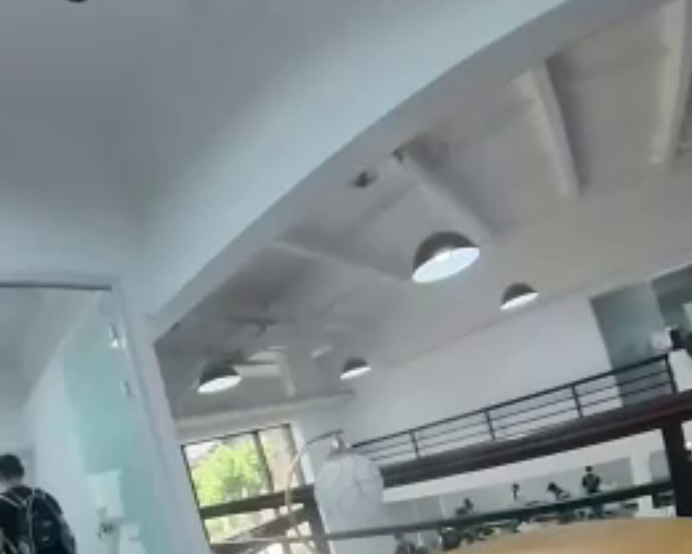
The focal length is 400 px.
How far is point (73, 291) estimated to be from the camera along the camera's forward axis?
6.453ft

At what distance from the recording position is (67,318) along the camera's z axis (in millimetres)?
1983

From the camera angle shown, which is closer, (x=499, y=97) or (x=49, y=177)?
(x=49, y=177)

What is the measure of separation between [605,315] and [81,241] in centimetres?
638.3

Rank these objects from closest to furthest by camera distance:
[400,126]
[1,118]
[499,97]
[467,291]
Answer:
[400,126], [1,118], [499,97], [467,291]

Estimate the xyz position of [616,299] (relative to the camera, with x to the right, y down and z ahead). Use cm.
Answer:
(389.1, 7.6, 565.0)

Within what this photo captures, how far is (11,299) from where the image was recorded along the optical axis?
1.684 m

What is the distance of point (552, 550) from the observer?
757 mm

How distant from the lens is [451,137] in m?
4.343

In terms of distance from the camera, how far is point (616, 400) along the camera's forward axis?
5.349m

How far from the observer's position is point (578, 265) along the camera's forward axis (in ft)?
18.835

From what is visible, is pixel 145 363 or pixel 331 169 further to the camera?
pixel 145 363

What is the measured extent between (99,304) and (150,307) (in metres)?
0.303

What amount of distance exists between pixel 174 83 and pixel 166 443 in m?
2.028

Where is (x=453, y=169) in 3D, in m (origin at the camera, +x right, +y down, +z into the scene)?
(1.197, -1.228, 4.812)

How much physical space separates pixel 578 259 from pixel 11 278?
6.382m

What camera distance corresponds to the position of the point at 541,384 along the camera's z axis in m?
5.876

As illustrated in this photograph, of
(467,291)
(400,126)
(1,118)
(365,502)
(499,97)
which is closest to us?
(365,502)

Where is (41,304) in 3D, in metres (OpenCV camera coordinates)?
(-1.596, 0.033, 1.827)

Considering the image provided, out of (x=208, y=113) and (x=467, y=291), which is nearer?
(x=208, y=113)

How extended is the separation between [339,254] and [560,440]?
4229 millimetres

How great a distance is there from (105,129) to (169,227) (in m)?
0.951

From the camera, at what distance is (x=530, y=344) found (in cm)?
609.7
